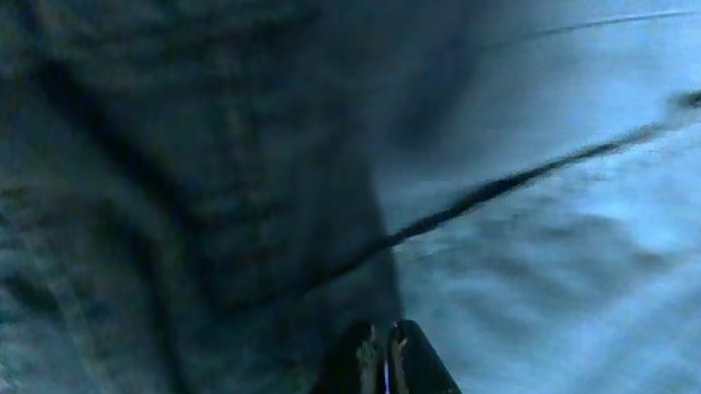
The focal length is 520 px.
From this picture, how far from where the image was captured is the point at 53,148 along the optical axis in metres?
0.11

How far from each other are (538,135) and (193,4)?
9.1 cm

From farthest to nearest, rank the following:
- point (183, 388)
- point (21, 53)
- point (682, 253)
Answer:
point (682, 253) → point (183, 388) → point (21, 53)

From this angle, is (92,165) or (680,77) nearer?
(92,165)

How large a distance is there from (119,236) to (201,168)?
0.90 inches

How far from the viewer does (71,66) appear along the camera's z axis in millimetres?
107

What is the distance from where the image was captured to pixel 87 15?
0.344ft

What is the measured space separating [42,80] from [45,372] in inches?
2.57

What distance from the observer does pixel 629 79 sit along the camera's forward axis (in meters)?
0.14

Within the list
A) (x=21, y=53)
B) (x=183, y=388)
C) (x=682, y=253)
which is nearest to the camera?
(x=21, y=53)

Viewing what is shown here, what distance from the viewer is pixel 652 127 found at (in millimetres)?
142

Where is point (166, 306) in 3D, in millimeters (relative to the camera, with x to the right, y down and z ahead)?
(-42, 25, 124)

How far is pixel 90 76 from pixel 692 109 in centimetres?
15.6

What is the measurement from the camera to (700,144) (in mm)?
147

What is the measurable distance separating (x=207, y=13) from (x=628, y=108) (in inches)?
4.43

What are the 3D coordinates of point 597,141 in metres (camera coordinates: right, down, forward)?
(0.069, -0.015, 0.140)

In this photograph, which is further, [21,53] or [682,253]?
[682,253]

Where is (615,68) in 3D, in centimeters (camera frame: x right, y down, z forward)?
(7.2, -3.5, 13.5)

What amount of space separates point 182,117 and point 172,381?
0.06 metres

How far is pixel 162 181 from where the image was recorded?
0.384 ft

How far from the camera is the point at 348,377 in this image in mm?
72

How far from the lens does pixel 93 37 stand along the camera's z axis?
10.6 cm

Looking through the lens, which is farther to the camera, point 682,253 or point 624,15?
point 682,253
